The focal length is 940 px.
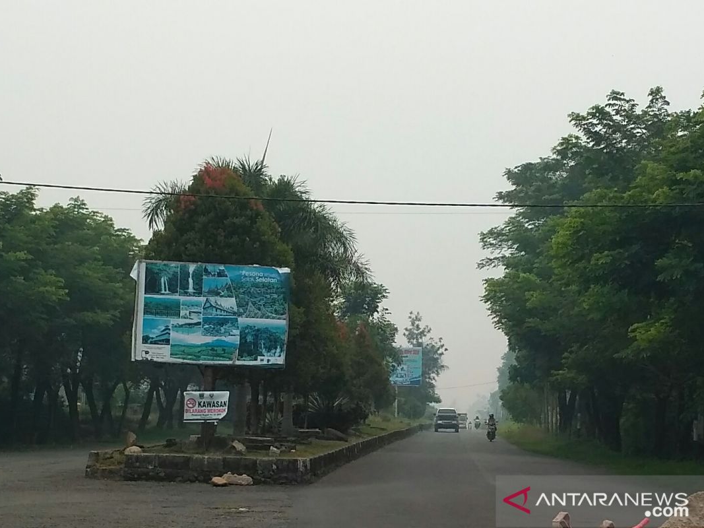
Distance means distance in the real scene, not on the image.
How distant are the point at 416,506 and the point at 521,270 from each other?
24.6m

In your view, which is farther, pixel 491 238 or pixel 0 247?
pixel 491 238

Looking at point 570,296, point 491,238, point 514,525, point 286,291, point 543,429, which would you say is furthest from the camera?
point 543,429

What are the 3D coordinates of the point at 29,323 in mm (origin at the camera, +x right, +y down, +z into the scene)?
(-12129, 2220, 35487)

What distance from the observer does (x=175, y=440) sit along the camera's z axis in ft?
78.5

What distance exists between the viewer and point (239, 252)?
23.2m

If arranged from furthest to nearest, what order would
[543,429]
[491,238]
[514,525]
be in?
[543,429], [491,238], [514,525]

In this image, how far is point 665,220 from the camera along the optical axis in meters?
17.8

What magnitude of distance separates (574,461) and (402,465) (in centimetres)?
847

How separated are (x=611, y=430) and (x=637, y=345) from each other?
18.0m

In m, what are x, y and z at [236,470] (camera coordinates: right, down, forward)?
(-2.42, 4.32, 19.70)

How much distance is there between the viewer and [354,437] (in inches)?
1540

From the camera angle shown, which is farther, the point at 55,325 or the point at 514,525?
the point at 55,325

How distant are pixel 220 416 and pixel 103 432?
32.2 m

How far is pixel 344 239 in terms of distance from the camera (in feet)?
93.5

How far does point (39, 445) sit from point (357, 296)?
72.6 feet

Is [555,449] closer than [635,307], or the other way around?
[635,307]

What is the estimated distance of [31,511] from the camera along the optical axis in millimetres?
13735

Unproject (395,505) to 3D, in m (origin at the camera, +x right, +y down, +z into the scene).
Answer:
(0.69, 3.84, 14.92)

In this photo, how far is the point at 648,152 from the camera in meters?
30.1

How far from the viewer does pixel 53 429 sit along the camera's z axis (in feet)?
151

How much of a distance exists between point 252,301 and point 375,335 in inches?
1531

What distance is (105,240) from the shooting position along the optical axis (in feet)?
144
